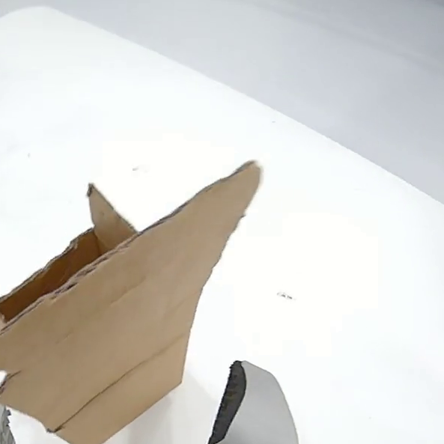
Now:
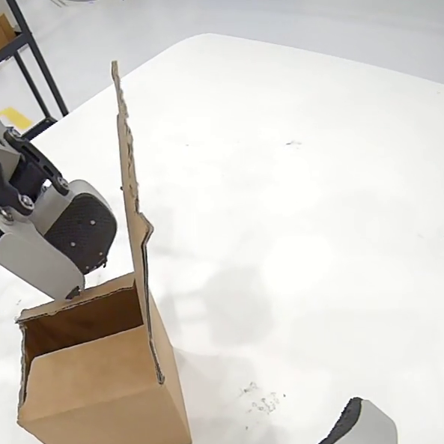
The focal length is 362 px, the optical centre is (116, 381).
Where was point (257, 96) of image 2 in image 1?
[103, 97]
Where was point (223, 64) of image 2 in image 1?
[65, 49]
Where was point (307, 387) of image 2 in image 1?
out of view
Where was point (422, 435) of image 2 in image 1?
out of view
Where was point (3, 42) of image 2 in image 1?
out of view
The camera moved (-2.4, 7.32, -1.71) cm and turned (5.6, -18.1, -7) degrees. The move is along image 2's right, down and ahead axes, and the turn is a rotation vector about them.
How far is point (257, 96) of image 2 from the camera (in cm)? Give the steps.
In image 1: (103, 97)
Lens distortion: too large to triangulate
Depth by eye ~ 38.4 cm
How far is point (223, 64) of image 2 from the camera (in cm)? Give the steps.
In image 1: (65, 49)
Lens distortion: too large to triangulate
Depth by eye ~ 45.3 cm
